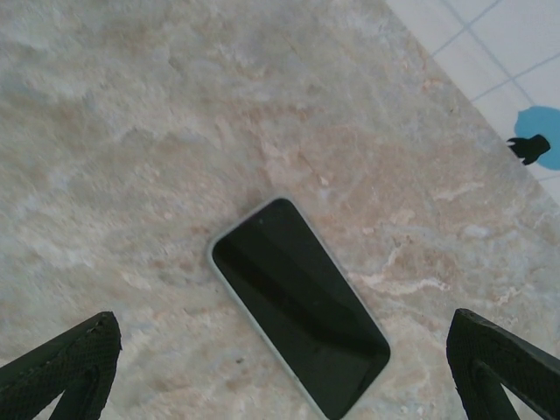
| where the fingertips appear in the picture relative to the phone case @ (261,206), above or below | Below. |
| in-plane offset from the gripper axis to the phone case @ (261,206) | Left by 14 millimetres and down by 31 millimetres. |
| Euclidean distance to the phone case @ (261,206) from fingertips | 144 millimetres. |
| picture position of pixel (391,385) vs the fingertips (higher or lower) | Lower. |
